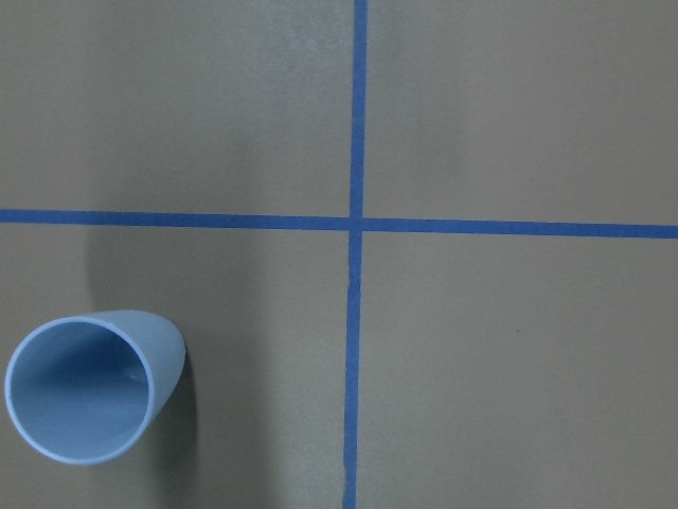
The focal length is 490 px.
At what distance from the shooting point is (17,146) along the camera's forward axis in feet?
1.176

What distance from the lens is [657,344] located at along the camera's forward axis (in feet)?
1.232

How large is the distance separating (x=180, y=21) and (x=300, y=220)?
0.171 metres

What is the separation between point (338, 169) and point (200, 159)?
102 mm

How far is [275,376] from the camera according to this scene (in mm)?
368

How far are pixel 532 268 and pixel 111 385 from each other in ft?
1.048

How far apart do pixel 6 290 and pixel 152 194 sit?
0.128 metres

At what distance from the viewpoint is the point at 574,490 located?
376mm

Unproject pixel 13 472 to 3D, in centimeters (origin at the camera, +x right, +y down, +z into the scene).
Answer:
(-24.5, 16.5, 36.5)

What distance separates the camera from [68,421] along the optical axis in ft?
0.961

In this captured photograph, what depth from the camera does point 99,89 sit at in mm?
360

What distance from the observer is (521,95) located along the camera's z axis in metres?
0.369

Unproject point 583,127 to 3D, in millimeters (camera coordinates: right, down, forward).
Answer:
(185, -95, 371)

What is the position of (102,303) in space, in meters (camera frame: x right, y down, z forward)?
(-0.176, 0.038, 0.363)

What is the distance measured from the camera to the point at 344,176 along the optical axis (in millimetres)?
366

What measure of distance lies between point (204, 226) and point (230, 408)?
0.453ft

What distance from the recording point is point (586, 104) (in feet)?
1.215

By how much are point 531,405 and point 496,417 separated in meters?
0.028
